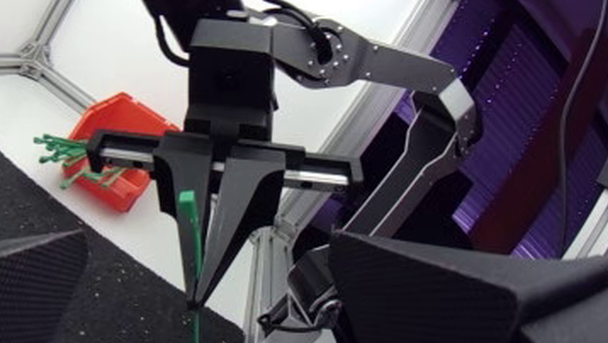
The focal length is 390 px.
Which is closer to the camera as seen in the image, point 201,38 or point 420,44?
point 201,38

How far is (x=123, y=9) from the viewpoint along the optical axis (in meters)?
0.747

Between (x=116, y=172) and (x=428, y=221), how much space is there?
1.318m

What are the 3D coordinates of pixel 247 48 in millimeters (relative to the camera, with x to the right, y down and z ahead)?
(-27, -61, 184)

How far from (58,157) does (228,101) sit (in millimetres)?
361

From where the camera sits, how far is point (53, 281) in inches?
2.94

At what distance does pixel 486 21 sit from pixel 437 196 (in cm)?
151.6

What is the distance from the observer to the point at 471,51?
2.579 metres

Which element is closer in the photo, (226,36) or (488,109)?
(226,36)

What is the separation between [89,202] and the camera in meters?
0.529

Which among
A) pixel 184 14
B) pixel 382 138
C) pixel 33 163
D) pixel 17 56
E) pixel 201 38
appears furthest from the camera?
pixel 382 138

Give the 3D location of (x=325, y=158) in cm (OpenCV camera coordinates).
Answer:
(1.3, -0.7, 23.0)

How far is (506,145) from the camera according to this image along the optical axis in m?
2.656

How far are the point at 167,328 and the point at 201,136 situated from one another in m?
0.315

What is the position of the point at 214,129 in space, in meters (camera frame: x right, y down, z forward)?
(-0.048, -0.023, 0.205)

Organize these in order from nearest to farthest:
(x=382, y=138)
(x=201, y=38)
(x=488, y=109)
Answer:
1. (x=201, y=38)
2. (x=382, y=138)
3. (x=488, y=109)

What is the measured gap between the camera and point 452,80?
18.82 inches

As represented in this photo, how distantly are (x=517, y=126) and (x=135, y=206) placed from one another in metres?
2.826

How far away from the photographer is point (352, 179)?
0.739ft

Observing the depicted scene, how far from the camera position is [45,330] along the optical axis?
70 mm

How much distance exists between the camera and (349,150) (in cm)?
82.7

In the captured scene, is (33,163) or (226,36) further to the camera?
(33,163)

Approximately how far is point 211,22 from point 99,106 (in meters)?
0.454
